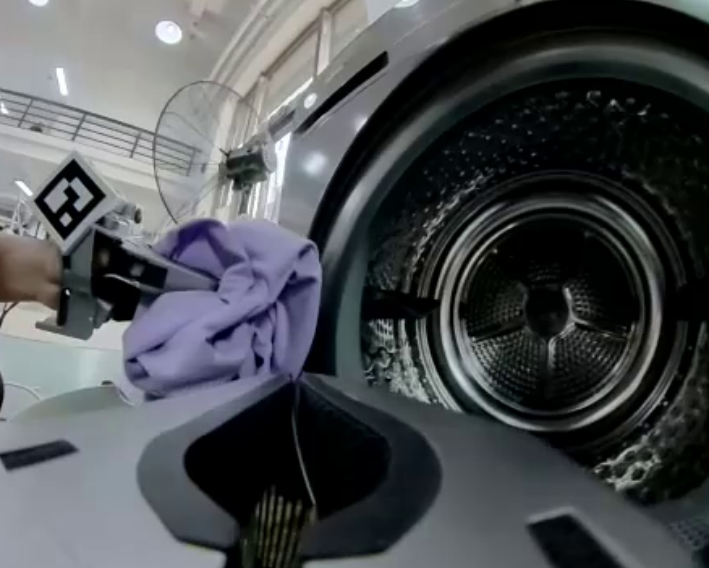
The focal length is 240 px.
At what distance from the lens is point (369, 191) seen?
23.7cm

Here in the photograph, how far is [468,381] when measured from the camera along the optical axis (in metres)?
0.591

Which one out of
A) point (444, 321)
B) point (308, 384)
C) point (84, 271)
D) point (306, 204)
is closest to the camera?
point (308, 384)

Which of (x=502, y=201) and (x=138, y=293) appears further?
(x=502, y=201)

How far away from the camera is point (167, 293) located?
0.570ft

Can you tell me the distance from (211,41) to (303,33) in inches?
68.25

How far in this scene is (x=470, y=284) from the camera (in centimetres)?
62.6

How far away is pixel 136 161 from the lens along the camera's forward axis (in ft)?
9.569

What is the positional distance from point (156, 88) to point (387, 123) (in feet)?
17.639

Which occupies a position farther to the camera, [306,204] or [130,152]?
[130,152]

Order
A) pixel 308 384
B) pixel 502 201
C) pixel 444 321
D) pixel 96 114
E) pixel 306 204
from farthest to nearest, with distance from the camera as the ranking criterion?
pixel 96 114 → pixel 444 321 → pixel 502 201 → pixel 306 204 → pixel 308 384

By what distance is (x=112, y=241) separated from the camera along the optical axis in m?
0.136

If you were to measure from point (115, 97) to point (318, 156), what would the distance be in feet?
18.031

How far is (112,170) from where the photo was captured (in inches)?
103.29

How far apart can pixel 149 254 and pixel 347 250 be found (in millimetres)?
193

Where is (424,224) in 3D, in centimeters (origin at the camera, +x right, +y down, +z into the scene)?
(16.6, -13.5, 56.6)

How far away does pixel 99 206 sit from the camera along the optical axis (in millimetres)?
117

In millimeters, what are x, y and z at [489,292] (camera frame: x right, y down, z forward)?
(332, 24, 594)

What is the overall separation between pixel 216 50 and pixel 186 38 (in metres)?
0.581

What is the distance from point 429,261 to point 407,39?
1.661ft

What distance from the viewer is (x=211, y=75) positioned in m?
2.994

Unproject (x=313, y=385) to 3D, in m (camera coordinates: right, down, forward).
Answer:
(-0.016, 0.042, 0.097)

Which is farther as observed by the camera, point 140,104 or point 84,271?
point 140,104
